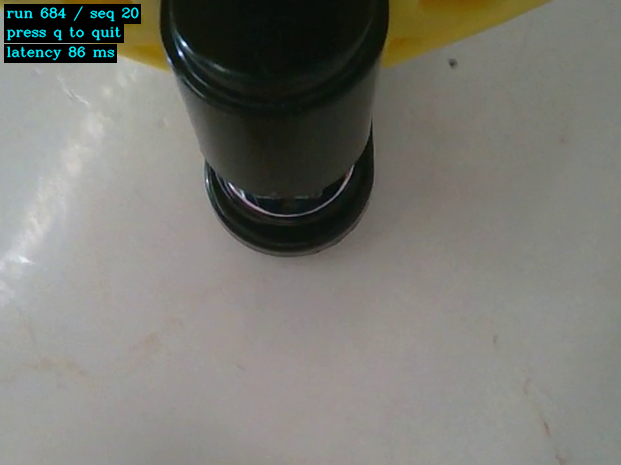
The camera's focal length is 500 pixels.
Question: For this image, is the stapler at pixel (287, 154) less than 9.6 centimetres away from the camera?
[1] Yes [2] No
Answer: [1] Yes

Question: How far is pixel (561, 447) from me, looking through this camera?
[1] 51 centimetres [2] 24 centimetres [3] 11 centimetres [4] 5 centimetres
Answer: [3] 11 centimetres

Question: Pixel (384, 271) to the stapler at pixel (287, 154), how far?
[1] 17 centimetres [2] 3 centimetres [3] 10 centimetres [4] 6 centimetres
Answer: [4] 6 centimetres

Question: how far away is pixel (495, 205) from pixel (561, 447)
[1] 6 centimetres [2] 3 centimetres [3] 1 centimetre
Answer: [1] 6 centimetres

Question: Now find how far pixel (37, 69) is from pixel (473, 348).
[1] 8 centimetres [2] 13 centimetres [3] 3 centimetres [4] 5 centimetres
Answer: [2] 13 centimetres

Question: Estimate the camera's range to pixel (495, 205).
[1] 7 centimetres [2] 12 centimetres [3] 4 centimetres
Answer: [2] 12 centimetres

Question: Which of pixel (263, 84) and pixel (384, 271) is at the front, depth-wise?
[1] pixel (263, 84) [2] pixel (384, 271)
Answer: [1] pixel (263, 84)

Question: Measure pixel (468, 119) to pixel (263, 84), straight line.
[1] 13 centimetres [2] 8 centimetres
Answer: [2] 8 centimetres

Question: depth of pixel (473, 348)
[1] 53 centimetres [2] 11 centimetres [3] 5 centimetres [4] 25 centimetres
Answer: [2] 11 centimetres

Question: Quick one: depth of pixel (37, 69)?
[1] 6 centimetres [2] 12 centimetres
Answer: [2] 12 centimetres

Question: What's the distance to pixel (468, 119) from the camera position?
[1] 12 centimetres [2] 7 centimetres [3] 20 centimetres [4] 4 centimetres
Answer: [1] 12 centimetres

